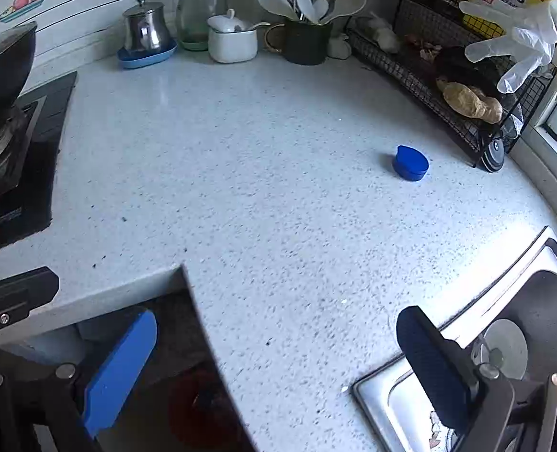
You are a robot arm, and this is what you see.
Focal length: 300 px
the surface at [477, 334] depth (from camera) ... 23.0cm
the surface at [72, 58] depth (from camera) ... 43.9cm
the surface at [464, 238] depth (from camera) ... 28.5cm
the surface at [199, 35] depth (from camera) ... 46.3cm
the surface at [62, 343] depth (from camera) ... 44.1cm
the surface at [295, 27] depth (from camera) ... 42.0cm
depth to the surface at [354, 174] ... 32.2cm
